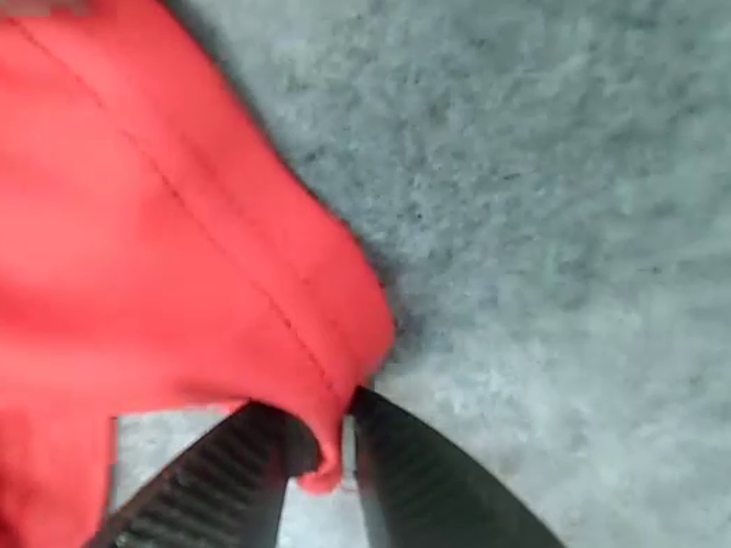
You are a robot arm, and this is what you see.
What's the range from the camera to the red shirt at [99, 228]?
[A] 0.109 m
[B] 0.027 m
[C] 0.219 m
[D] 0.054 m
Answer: [A]
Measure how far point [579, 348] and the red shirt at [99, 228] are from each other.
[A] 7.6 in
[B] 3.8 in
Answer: [B]
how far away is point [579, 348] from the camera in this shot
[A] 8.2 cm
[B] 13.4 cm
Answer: [B]
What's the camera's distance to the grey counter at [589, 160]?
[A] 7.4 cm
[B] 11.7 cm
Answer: [B]
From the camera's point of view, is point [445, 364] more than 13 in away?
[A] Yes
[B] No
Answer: [B]
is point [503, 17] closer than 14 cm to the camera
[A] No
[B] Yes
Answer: [B]
